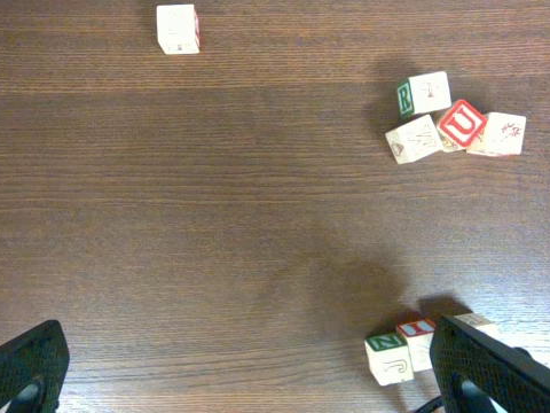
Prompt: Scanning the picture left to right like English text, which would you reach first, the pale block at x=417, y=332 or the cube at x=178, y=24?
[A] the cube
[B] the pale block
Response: A

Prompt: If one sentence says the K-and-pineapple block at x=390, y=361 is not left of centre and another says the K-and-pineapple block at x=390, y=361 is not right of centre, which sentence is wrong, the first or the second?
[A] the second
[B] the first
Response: A

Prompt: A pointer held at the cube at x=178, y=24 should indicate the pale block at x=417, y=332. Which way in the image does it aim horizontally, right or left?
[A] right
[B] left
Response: A

